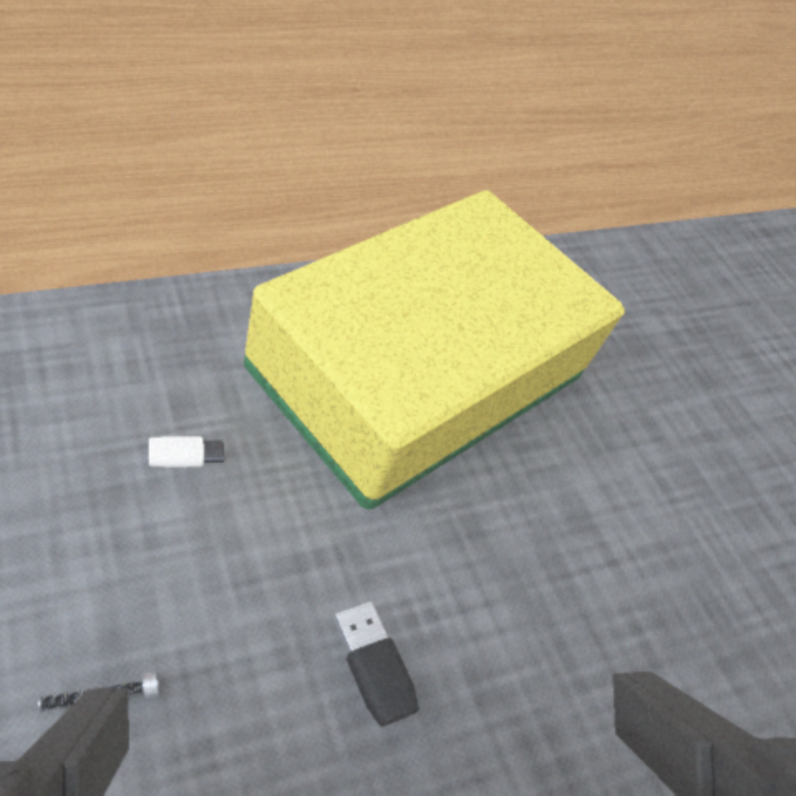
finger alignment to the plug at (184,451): Left: 52 millimetres / up: 43 millimetres.
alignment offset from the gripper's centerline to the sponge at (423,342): Right: 26 millimetres / up: 78 millimetres.
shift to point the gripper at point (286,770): Left: 17 millimetres / down: 40 millimetres.
